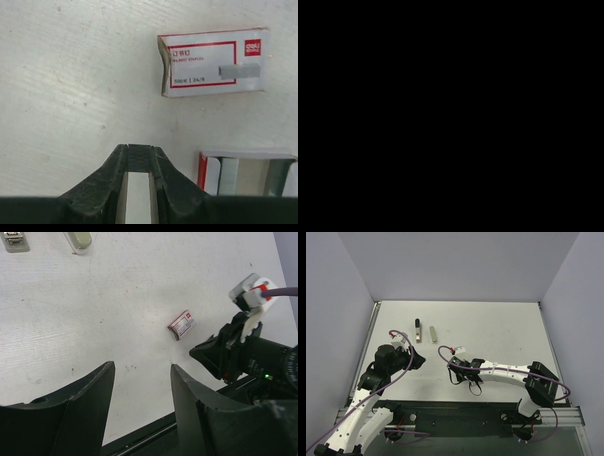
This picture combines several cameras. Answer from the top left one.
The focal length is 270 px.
Question: Please identify which of the red-and-white staple box at pixel (214, 71) and the staples at pixel (141, 157) is nearest the camera. Answer in a sentence.
Answer: Of the red-and-white staple box at pixel (214, 71) and the staples at pixel (141, 157), the shallower in depth is the staples.

Question: Is point (105, 197) at a shallower depth than point (106, 96)? True or false?
Answer: true

Question: Tell me the distance between the red-and-white staple box at pixel (214, 71) and point (192, 96). (in inches) Answer in a sentence.
Answer: The segment joining the red-and-white staple box at pixel (214, 71) and point (192, 96) has a length of 1.0 inches.

